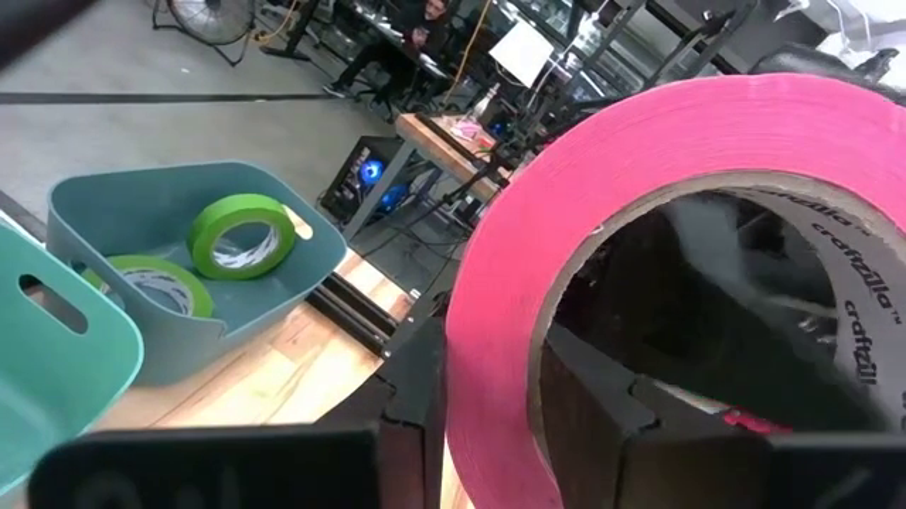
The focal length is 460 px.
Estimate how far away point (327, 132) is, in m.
3.341
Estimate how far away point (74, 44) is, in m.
2.256
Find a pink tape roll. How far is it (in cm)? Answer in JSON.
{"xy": [779, 125], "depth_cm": 8.5}
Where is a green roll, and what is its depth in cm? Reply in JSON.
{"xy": [241, 209], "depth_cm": 51.1}
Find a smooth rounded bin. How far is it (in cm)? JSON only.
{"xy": [123, 212], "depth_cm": 45.8}
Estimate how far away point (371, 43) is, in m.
3.832
